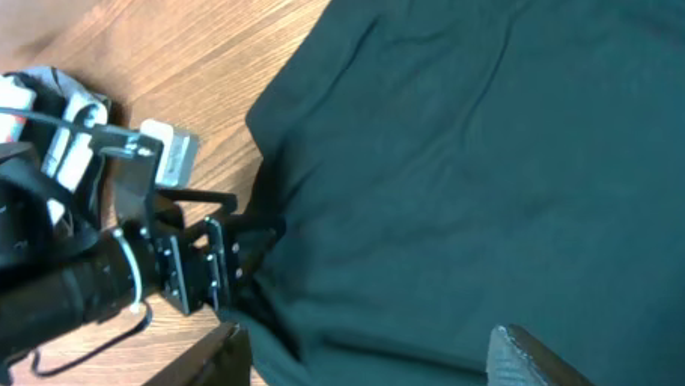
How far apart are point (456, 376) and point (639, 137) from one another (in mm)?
205

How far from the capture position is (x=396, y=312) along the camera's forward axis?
1.272ft

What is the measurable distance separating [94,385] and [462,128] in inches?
22.45

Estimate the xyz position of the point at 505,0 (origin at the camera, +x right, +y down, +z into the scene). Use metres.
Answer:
(0.118, -0.139, 0.341)

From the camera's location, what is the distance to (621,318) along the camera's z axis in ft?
0.967

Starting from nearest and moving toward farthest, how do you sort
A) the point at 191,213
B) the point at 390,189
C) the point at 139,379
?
the point at 390,189 < the point at 191,213 < the point at 139,379

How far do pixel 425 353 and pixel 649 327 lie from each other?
0.507ft

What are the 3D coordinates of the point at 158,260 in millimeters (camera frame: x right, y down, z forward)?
(-127, 46, 348)

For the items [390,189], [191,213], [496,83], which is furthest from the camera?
[191,213]

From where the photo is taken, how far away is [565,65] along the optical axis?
31.6 centimetres

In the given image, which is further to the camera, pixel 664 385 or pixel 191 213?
pixel 191 213

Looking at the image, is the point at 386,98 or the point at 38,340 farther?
the point at 386,98

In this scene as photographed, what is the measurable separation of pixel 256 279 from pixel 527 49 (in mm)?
312

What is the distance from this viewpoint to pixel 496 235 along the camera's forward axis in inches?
13.49

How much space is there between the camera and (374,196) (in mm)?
403

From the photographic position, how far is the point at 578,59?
1.022 ft

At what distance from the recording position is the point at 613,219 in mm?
298

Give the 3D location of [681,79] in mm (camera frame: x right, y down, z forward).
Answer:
(203, -68, 277)

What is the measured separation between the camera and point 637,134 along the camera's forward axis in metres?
0.291

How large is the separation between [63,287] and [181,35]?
1.138 ft

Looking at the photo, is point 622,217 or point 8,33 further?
point 8,33

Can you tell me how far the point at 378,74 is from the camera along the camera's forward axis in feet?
1.323

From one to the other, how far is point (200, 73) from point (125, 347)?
0.338m
